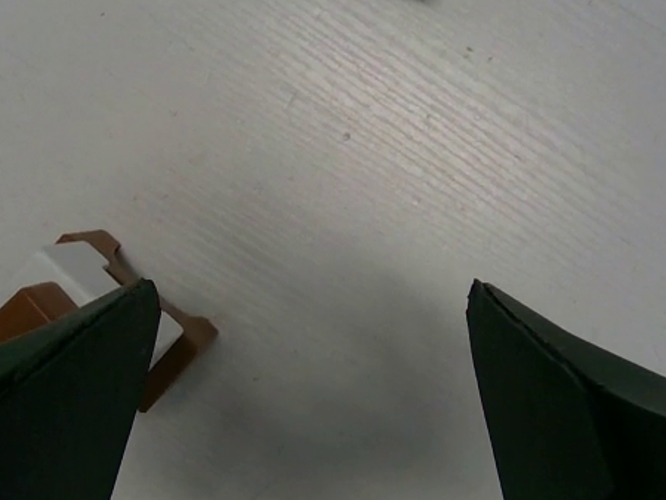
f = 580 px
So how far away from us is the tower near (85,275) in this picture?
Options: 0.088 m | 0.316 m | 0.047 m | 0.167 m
0.167 m
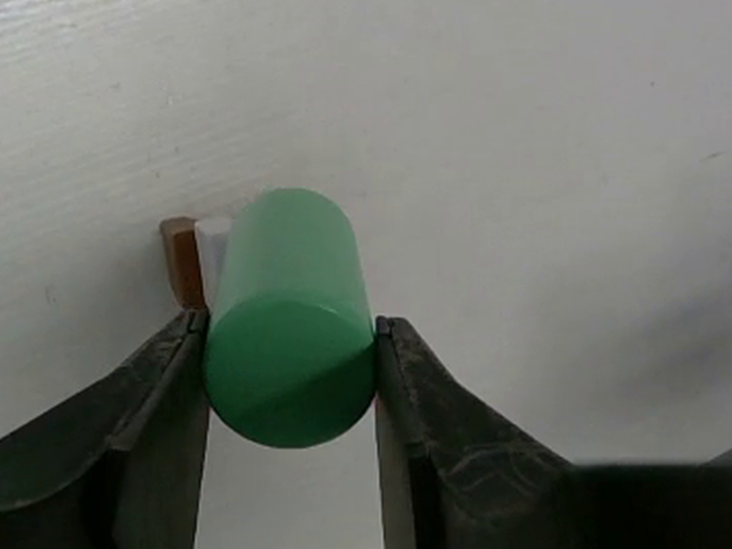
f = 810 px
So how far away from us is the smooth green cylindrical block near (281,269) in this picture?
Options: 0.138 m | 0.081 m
0.138 m
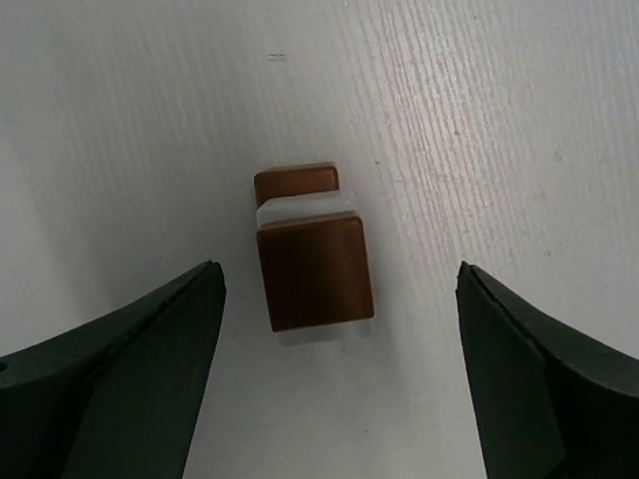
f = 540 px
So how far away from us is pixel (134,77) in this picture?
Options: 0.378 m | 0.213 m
0.213 m
